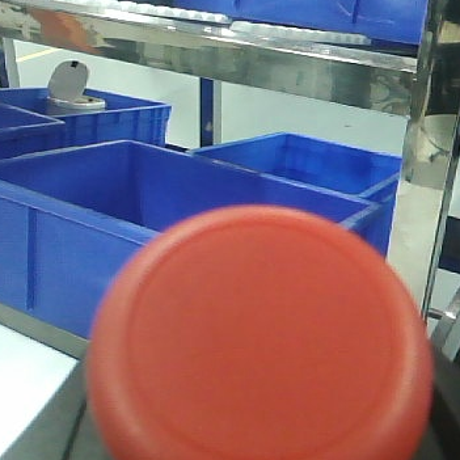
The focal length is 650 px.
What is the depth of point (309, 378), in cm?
7.7
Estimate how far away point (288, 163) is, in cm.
143.3
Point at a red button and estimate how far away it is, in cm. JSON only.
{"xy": [257, 367], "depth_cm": 7.5}
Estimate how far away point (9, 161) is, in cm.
90.2
